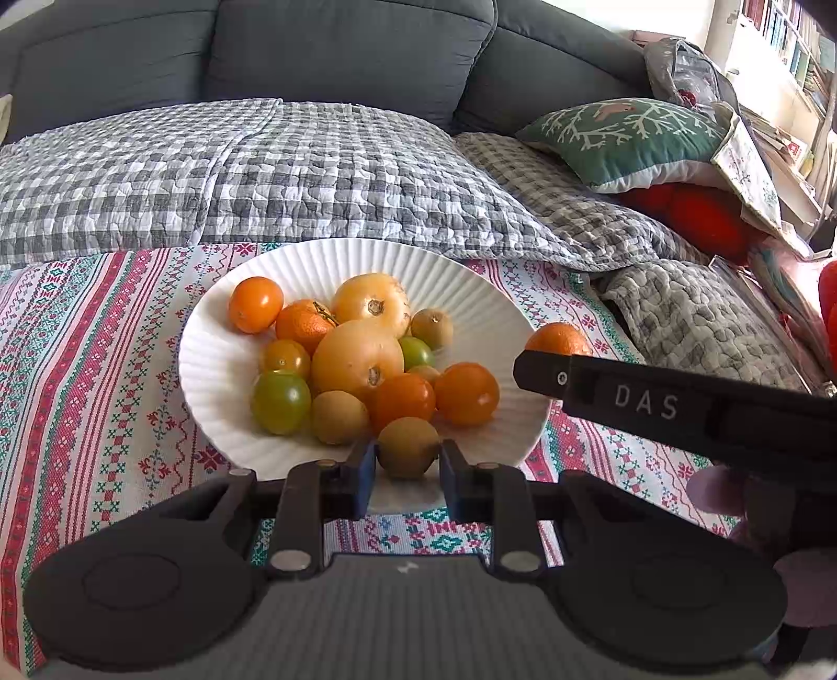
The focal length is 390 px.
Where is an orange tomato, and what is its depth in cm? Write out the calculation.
Position in the image: (466, 388)
Edge pixels: (435, 393), (499, 393)
Span in the image = 499 − 435 = 64 px
True span ≈ 3.3 cm
Depth = focal length × true span ÷ span in the image = 390 × 3.3 ÷ 64 = 20.1 cm
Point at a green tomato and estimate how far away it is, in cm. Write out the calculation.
Position in the image: (280, 402)
Edge pixels: (266, 429), (294, 373)
Span in the image = √((294 − 266)² + (429 − 373)²) = 63 px
True span ≈ 2.9 cm
Depth = focal length × true span ÷ span in the image = 390 × 2.9 ÷ 63 = 18.0 cm
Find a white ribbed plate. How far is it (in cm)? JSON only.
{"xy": [219, 360], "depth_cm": 19.7}
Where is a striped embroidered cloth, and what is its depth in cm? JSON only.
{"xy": [100, 438], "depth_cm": 16.8}
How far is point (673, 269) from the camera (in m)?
0.346
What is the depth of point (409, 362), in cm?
22.7
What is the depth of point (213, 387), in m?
0.180
